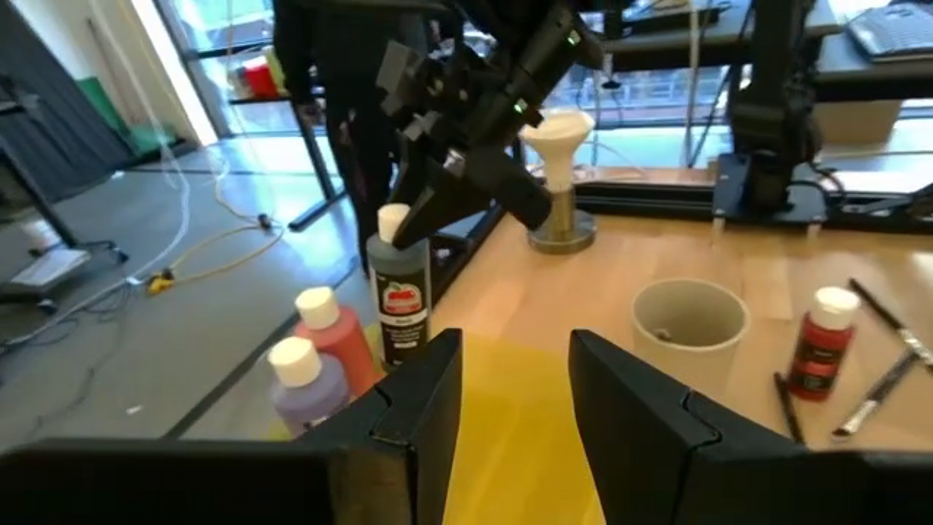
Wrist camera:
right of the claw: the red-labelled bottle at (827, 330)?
Yes.
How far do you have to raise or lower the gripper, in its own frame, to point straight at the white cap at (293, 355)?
Down by 9.9 centimetres.
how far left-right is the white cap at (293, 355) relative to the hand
Left by 12.3 centimetres.
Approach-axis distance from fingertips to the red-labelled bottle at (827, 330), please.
22.2 centimetres.
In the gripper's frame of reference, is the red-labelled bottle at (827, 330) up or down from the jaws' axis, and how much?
Down by 11.1 centimetres.
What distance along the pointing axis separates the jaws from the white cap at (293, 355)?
16.5 centimetres.
